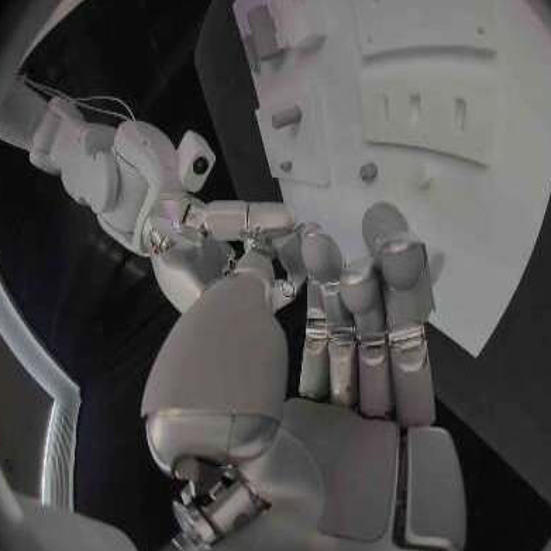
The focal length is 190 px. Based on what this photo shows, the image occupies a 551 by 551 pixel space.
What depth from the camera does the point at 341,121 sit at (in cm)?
16.7

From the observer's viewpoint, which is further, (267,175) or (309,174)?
(267,175)

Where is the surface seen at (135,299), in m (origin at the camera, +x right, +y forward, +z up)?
(-1.049, 1.227, -0.126)

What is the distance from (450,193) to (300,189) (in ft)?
0.707

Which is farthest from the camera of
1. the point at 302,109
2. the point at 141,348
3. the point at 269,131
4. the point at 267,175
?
the point at 141,348

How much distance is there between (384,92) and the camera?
110 millimetres

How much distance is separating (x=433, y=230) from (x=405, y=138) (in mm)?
70

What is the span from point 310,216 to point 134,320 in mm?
1510

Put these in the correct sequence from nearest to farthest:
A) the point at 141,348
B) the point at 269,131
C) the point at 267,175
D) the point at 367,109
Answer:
the point at 367,109 → the point at 269,131 → the point at 267,175 → the point at 141,348

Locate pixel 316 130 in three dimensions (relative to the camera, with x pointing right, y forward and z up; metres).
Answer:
(0.043, 0.192, 0.133)

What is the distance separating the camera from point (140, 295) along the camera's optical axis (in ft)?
4.091

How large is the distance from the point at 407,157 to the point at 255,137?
307 mm

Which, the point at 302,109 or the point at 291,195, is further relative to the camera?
the point at 291,195

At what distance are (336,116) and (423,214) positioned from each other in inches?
4.65

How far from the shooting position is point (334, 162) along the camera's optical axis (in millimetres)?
204

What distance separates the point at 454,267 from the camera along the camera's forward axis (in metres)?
0.125

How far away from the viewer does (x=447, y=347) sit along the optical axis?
16.8 centimetres

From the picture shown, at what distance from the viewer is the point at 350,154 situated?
0.179 m

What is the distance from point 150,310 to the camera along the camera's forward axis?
1305 mm

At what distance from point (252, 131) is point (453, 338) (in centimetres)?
42.9

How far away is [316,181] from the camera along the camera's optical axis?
0.235m

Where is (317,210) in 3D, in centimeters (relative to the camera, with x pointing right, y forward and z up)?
(6.3, 28.2, 8.0)
